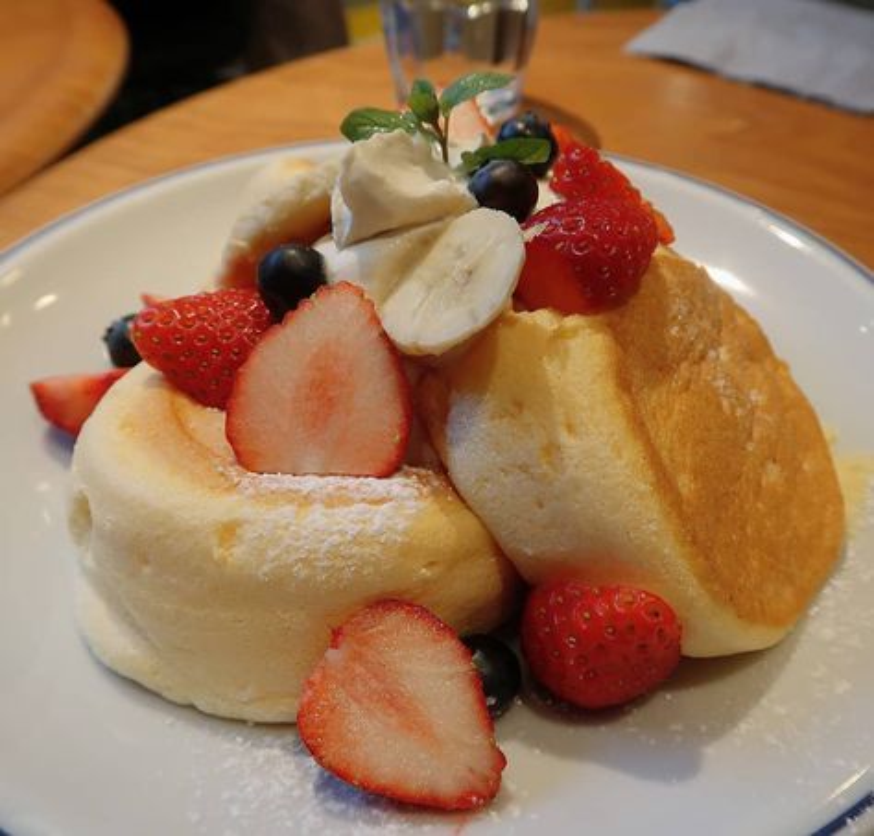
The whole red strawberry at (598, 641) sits 27.9 cm from the camera.
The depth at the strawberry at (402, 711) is 27.7 cm.
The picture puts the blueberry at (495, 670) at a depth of 29.0 cm.
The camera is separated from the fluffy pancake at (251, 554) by 28.5 cm.
